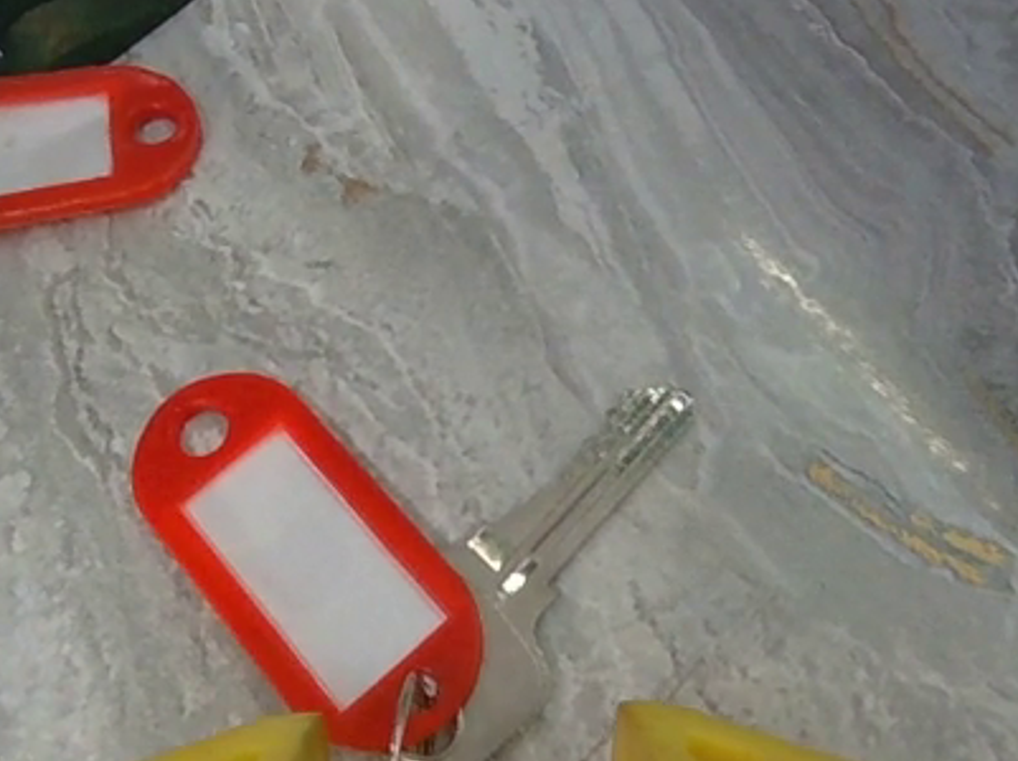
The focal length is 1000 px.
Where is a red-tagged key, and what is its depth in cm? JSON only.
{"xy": [310, 559], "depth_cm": 10.8}
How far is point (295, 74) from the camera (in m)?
0.136
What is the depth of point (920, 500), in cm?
11.0
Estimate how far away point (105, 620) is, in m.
0.108
